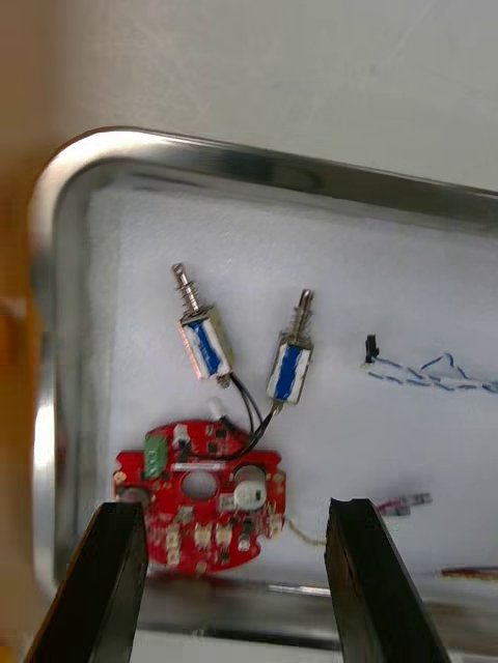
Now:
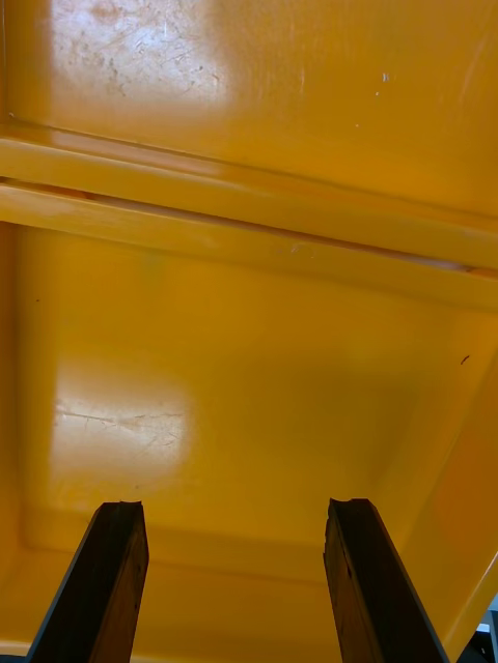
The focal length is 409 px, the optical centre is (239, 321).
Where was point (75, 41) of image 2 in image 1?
out of view
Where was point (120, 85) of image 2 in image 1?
out of view
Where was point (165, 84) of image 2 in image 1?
out of view
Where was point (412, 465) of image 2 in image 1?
out of view
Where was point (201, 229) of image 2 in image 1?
out of view
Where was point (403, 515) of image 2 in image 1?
out of view
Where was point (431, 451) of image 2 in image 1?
out of view
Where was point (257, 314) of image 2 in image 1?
out of view
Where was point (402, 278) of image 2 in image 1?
out of view
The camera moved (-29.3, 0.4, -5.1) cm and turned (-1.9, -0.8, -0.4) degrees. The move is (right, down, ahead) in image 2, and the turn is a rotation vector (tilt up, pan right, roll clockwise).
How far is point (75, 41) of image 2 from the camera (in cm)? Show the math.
Same point in image 1: out of view, so can't triangulate
Depth by eye ≈ 19.7 cm
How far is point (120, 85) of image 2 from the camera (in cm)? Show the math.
Same point in image 1: out of view, so can't triangulate
Depth by eye ≈ 20.3 cm
